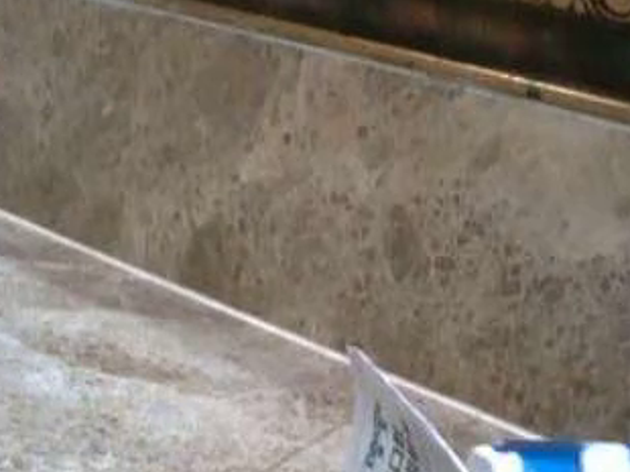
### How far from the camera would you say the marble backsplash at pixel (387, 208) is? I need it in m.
0.348 m

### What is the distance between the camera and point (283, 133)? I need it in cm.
37.8 cm

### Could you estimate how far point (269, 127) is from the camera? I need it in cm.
38.2 cm

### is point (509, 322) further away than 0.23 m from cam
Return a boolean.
True

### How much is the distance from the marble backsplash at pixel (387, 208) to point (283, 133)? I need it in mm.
69 mm

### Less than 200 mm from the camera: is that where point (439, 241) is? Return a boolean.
False

